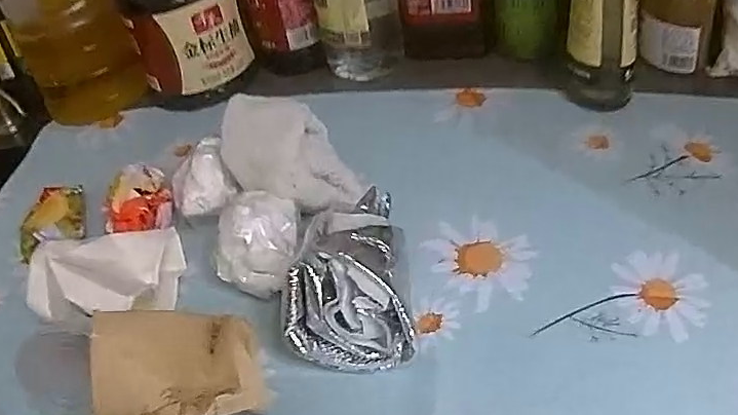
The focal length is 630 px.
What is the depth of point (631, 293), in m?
0.305
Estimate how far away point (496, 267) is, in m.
0.339
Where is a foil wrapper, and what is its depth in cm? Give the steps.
Pixel: (344, 307)
Edge pixels: (330, 210), (355, 372)
Span in pixels = √((355 - 330)² + (372 - 210)²) = 164 px
True span ≈ 8.2 cm
Depth = focal length · true span / span in pixels = 630 · 8.2 / 164 = 31.5 cm
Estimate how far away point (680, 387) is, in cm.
26.3
